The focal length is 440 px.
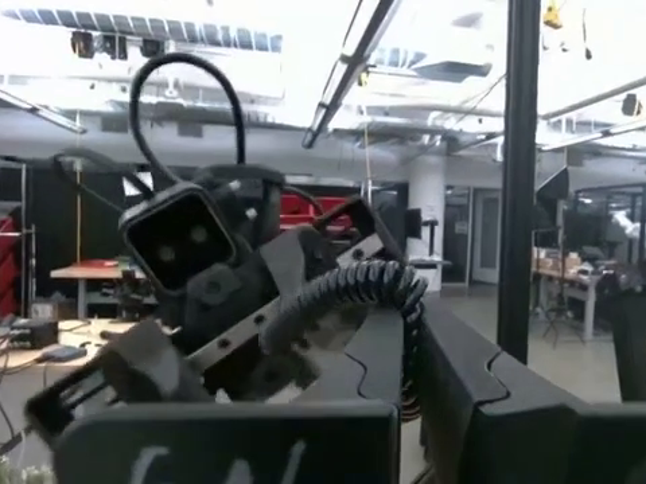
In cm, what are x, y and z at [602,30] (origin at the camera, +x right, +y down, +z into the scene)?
(217.3, -165.6, 316.8)

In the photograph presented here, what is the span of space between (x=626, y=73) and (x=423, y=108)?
1975 mm

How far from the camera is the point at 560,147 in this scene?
4.705 m

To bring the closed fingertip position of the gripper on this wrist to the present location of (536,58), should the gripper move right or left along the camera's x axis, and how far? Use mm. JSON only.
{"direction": "right", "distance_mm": 274}

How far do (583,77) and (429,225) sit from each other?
1994 millimetres

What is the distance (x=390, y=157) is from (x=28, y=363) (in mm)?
4075

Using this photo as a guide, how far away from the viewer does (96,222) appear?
424.9 centimetres

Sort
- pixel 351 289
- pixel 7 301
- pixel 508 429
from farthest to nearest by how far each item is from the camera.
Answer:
pixel 7 301 → pixel 351 289 → pixel 508 429

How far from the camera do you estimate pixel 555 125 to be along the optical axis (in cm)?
471.7

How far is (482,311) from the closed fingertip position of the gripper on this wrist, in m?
4.519

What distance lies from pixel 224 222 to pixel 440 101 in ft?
16.138

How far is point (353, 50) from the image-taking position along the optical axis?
3.357 metres

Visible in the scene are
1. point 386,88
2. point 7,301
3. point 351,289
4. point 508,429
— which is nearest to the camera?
point 508,429

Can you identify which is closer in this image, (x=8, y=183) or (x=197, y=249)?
(x=197, y=249)

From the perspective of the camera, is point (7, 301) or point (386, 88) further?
point (386, 88)

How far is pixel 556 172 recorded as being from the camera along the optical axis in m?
4.688

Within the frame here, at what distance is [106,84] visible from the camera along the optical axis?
4679 mm

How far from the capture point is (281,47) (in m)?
3.997

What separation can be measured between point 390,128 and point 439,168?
0.729 metres

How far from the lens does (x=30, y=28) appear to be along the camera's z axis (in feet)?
13.500

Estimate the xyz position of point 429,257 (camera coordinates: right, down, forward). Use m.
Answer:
(1.074, 0.155, 4.273)

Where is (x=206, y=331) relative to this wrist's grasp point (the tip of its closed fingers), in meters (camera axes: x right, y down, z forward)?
(-0.076, 0.022, 0.106)

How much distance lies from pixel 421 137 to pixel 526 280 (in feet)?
15.385

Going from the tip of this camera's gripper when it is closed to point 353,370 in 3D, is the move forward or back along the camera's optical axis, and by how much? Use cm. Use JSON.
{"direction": "back", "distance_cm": 3.9}

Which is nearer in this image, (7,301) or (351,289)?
(351,289)

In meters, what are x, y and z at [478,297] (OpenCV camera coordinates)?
(1.699, 0.610, 4.600)

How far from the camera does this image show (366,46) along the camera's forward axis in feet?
10.612
